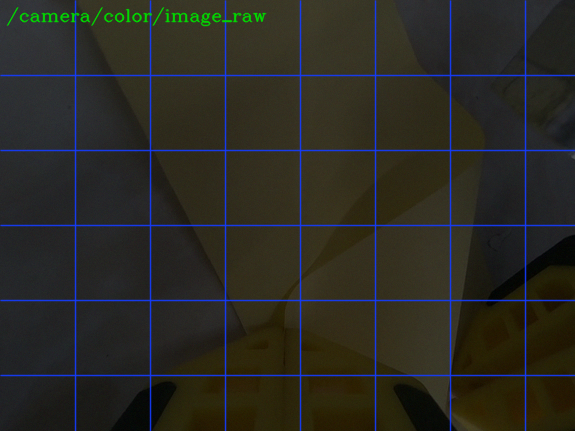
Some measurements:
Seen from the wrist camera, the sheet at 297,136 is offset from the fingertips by 0.004 metres right.
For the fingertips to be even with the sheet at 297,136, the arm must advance 0.031 metres.
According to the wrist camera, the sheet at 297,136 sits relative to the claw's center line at 0.049 metres up.
